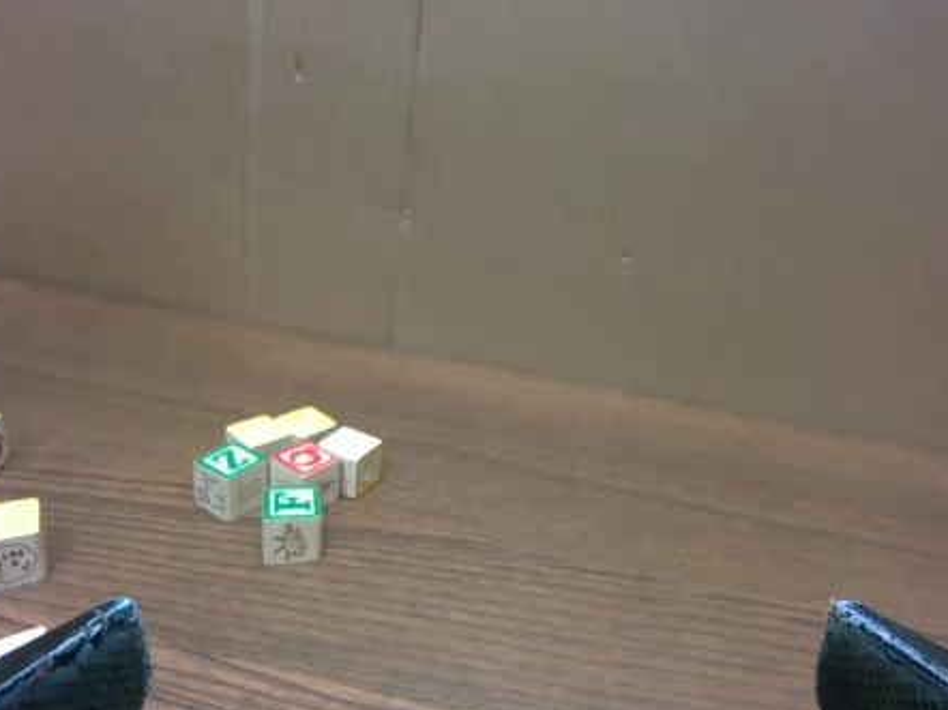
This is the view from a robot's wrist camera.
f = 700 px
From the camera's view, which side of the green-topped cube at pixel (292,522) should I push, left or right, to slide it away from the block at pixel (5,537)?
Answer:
left
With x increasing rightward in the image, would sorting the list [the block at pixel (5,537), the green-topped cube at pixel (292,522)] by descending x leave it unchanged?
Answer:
no
